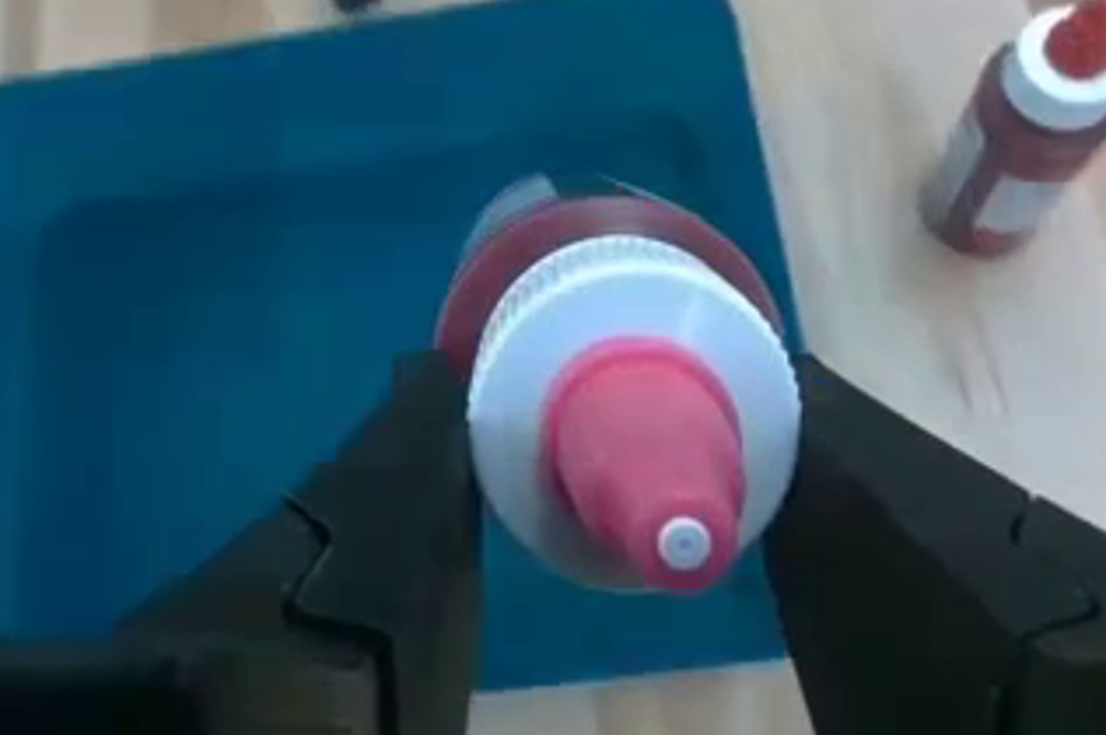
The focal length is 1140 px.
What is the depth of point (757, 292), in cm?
10.9
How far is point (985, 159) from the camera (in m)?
0.303
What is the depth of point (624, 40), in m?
0.347
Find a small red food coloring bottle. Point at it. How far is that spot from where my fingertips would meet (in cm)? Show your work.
Where the fingertips would meet: at (618, 398), depth ≈ 10.9 cm
Small red food coloring bottle: at (1058, 75), depth ≈ 26.8 cm
Ahead = object depth − fingertip depth = 26.8 − 10.9 = 15.9 cm
Right of the fingertips ≈ 12.0 cm
Down from the fingertips ≈ -4.9 cm
Straight-line distance = √(ahead² + right² + down²) = √(15.9² + 12.0² + (-4.9)²) = 20.5 cm
